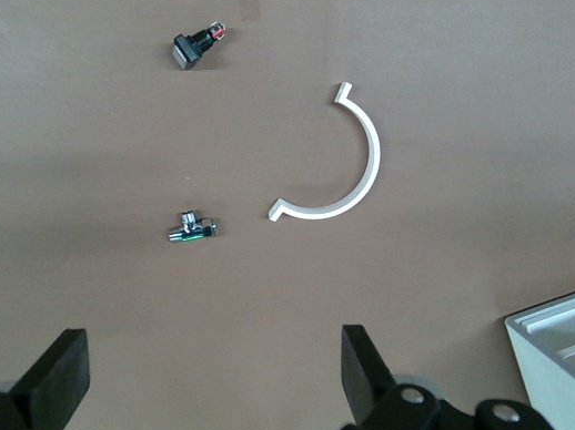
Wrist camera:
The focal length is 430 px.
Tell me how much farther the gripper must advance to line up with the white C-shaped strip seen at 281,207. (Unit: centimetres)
Roughly 39 cm.
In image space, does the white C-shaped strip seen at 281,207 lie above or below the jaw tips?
Above.
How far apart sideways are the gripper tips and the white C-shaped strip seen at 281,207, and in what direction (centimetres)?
Right: 6 cm.
